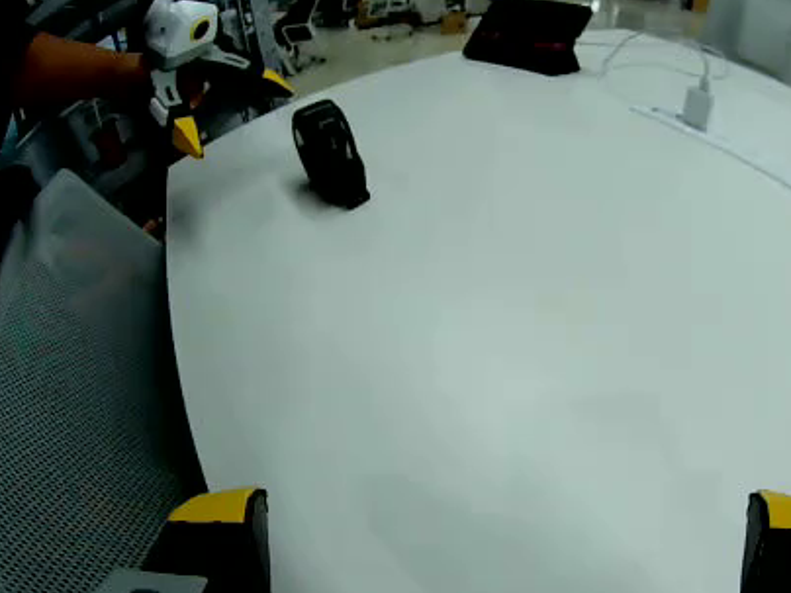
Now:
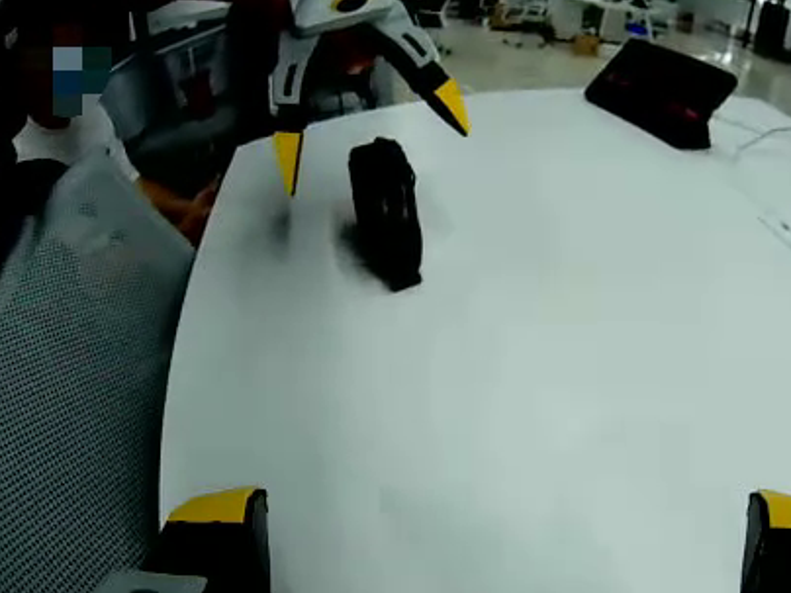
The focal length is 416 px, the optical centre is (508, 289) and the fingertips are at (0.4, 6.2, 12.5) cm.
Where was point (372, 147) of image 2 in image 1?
[311, 109]
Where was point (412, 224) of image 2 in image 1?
[355, 159]
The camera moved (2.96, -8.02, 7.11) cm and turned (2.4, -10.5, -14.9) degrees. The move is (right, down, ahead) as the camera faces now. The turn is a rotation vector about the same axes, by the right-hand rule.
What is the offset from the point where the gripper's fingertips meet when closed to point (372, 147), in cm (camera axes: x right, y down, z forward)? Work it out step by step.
In image 1: (311, 109)
Lens distortion: too large to triangulate
Depth by eye ~ 30.0 cm
Right of the camera ~ -10.6 cm
Down from the camera ~ -11.1 cm
From the fingertips = (right, down, depth) - fingertips = (-10.6, -11.1, 30.0) - (0.4, 6.2, 12.5) = (-11.0, -17.3, 17.5) cm
Between the fingers? no
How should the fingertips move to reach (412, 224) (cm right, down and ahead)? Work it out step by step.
In image 1: (355, 159)
Lens distortion: too large to triangulate
Depth by eye ~ 29.8 cm
Right of the camera ~ -7.1 cm
Down from the camera ~ -4.8 cm
From the fingertips = (right, down, depth) - fingertips = (-7.1, -4.8, 29.8) - (0.4, 6.2, 12.5) = (-7.5, -11.0, 17.3) cm
Between the fingers? no
